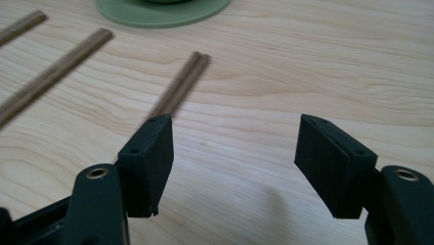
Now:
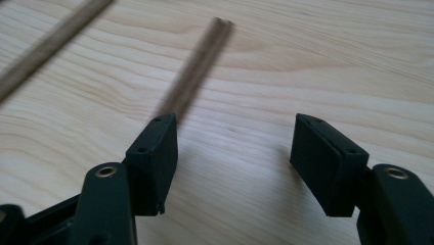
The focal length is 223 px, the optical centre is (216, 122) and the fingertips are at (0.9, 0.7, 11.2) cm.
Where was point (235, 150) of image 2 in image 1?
[204, 161]
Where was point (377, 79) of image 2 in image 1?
[329, 102]
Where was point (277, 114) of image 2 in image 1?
[243, 132]
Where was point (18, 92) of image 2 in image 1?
[24, 112]
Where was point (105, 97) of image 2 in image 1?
[98, 116]
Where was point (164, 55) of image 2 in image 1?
[150, 82]
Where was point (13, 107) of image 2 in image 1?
[18, 125]
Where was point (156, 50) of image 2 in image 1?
[143, 78]
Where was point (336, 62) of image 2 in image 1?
[295, 89]
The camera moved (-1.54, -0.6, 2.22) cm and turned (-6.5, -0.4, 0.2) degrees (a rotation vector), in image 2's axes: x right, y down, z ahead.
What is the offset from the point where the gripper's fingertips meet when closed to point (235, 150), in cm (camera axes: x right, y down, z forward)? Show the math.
Match in image 1: (204, 161)
Lens distortion: small
With the camera's turn undone = (204, 161) rotated by (6.5, 0.4, -0.2) degrees = (206, 135)
Parallax in x = 206 - 235 = -29 px
Pixels from centre = 206 - 216 = -10 px
Depth = (focal length · move right - pixels from centre · move ahead) / parallax = (223 · (-1.54) - (-10) · 2.22) / (-29) = (-343.42 - (-22.2)) / (-29) = -321.22 / (-29) = 11.1 cm
Right of the camera = (x - centre x) · depth / focal length = (235 - 216) · 11.1 / 223 = 0.9 cm
Down from the camera = (y - centre y) · depth / focal length = (150 - 122) · 11.1 / 223 = 1.4 cm
Offset = (right, down, depth) - fingertips = (0.9, 1.4, 11.1) - (0.9, 0.7, 11.2) = (0.0, 0.7, -0.1) cm
Between the fingers? yes
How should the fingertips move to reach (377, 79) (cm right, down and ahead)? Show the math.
Match in image 1: (329, 102)
Lens distortion: small
With the camera's turn undone = (329, 102) rotated by (6.5, 0.4, -0.2) degrees = (333, 76)
Parallax in x = 333 - 377 = -44 px
Pixels from centre = 333 - 216 = 117 px
Depth = (focal length · move right - pixels from centre · move ahead) / parallax = (223 · (-1.54) - 117 · 2.22) / (-44) = (-343.42 - 259.74) / (-44) = -603.16 / (-44) = 13.7 cm
Right of the camera = (x - centre x) · depth / focal length = (377 - 216) · 13.7 / 223 = 9.9 cm
Down from the camera = (y - centre y) · depth / focal length = (79 - 122) · 13.7 / 223 = -2.6 cm
Offset = (right, down, depth) - fingertips = (9.9, -2.6, 13.7) - (0.9, 0.7, 11.2) = (9.0, -3.3, 2.5) cm
Between the fingers? no
